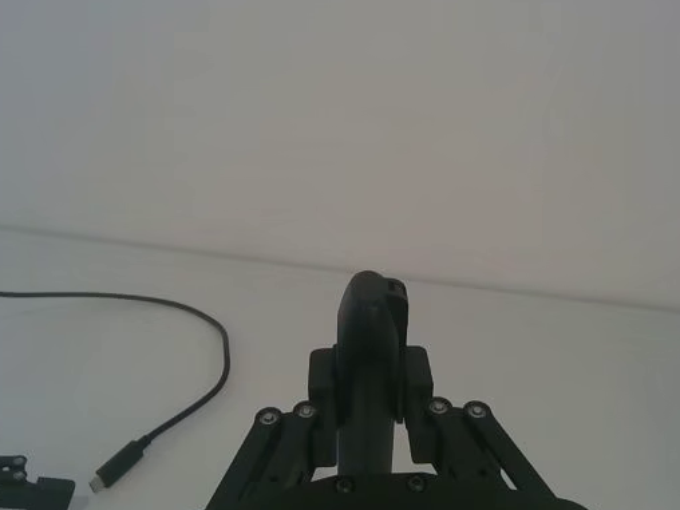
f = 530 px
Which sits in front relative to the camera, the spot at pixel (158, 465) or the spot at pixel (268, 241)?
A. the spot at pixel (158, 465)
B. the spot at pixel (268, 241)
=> A
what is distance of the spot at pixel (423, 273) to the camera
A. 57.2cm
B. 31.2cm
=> A
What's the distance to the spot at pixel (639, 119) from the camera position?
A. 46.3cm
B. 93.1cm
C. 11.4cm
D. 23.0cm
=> A
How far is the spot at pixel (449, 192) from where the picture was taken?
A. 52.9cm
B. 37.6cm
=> A
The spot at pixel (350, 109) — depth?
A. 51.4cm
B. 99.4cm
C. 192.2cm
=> A
